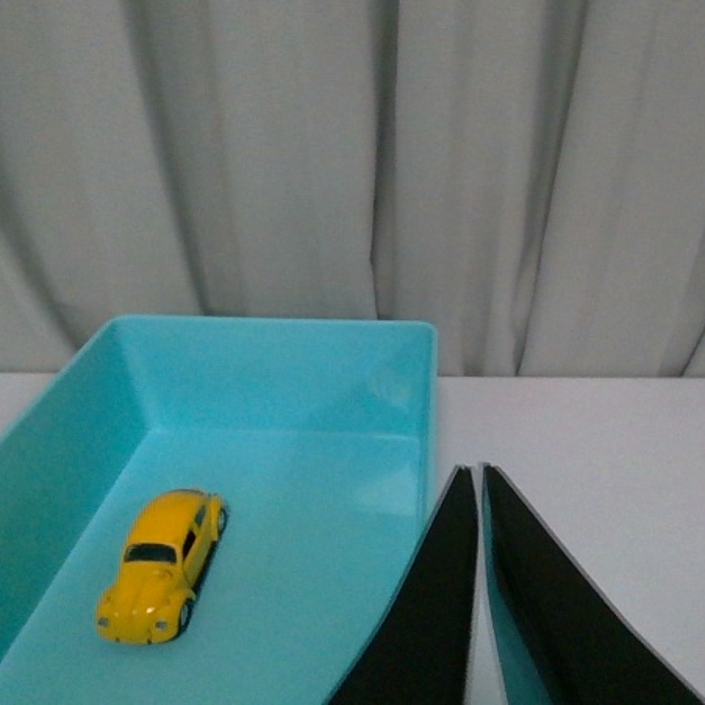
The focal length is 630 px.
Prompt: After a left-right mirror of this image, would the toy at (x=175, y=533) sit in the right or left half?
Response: right

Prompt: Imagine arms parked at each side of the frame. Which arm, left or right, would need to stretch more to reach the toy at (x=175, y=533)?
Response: right

